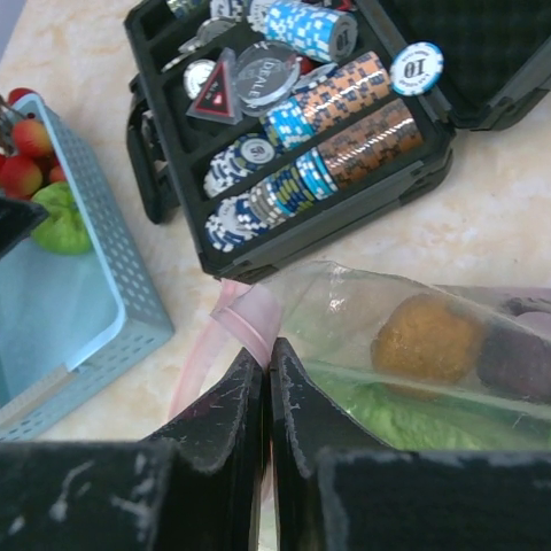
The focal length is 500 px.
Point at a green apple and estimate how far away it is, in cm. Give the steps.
Position in the image: (60, 235)
Opposite edges: (42, 189), (67, 254)
Apparent size = sqrt((67 - 42)^2 + (254 - 189)^2) = 70 px
Actual size: about 6.3 cm
Depth = focal length * actual size / apparent size = 500 * 6.3 / 70 = 45.0 cm
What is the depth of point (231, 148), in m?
0.418
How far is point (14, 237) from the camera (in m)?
0.394
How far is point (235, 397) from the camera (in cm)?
9.6
